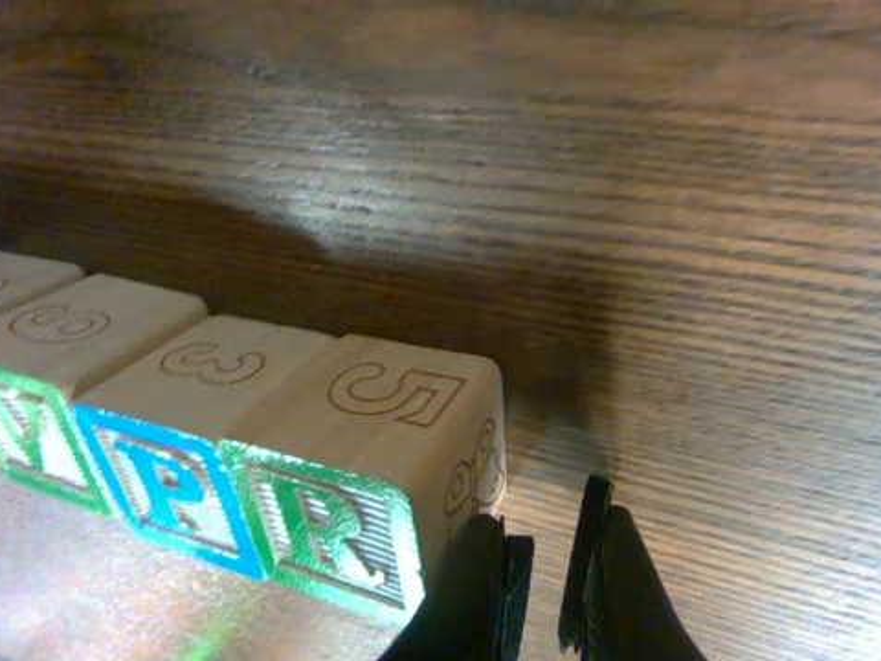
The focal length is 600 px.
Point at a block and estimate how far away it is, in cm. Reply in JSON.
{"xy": [32, 357], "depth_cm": 9.5}
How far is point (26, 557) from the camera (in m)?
0.221
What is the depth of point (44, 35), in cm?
9.8
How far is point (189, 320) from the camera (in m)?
0.110
